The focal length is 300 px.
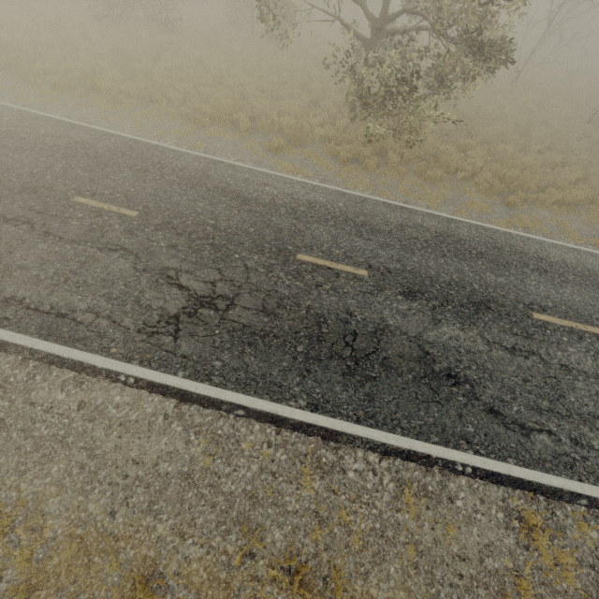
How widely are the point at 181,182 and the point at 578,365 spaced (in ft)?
35.3

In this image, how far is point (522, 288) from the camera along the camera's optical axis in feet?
25.4

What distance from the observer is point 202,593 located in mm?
3771

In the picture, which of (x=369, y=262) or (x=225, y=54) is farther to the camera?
(x=225, y=54)

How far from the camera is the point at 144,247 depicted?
680 cm

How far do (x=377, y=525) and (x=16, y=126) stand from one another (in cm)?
1386

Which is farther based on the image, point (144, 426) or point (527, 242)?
point (527, 242)

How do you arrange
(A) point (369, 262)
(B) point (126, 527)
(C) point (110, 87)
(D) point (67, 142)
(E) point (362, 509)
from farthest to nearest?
(C) point (110, 87), (D) point (67, 142), (A) point (369, 262), (E) point (362, 509), (B) point (126, 527)

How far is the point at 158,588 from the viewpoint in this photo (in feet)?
12.3

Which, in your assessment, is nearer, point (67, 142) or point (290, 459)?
point (290, 459)

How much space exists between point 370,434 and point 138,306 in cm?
495

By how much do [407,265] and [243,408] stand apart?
5.29 m

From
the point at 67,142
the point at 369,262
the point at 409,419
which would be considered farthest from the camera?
the point at 67,142

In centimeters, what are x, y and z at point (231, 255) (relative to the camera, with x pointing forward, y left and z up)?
(701, 159, 102)

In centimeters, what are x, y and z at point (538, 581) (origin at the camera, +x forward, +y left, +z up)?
(432, -345, -407)

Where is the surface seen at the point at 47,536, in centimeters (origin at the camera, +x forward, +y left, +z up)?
(389, 327, -308)

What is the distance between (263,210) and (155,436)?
5949 mm

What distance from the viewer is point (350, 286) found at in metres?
6.94

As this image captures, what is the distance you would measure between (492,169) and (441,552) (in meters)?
12.4

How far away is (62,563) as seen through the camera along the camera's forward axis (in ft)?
12.3

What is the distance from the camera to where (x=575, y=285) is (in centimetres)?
814

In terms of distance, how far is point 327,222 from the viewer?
328 inches

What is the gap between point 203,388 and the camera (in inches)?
203
